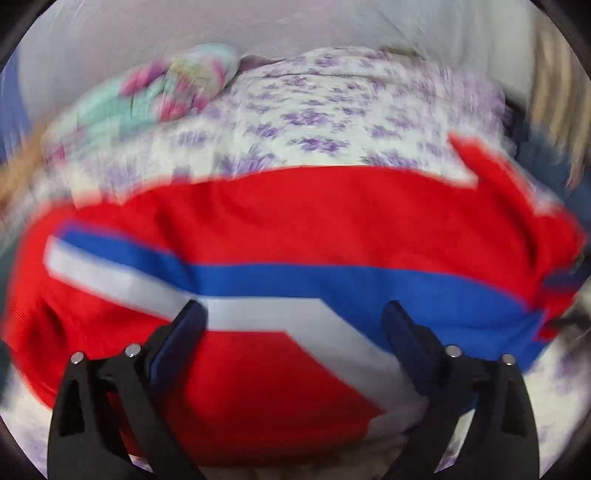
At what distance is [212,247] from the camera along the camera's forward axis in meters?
0.12

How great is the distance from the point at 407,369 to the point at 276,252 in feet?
0.29

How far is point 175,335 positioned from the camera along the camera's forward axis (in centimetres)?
7.8

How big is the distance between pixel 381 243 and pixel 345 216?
1.12 inches

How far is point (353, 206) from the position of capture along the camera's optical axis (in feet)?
0.48

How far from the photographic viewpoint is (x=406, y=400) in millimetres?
76

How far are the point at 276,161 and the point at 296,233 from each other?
10.5cm

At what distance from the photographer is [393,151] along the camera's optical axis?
233 mm

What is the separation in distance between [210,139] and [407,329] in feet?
0.83

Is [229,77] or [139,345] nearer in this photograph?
[139,345]

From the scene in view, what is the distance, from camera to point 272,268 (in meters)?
0.12

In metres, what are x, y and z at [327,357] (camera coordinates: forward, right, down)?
(0.093, 0.016, 0.053)

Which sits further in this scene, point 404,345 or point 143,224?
point 143,224

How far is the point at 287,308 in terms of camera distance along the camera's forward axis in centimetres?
10.8

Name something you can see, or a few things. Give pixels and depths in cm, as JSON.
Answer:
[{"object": "folded quilt", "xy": [166, 92], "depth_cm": 25.6}, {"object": "bed", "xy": [318, 107], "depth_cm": 33.7}, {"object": "pants", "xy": [296, 236], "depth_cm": 13.0}]

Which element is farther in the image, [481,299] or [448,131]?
[448,131]

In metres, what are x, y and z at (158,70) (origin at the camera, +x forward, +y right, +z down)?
(0.229, -0.209, -0.269)

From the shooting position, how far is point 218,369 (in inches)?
3.29
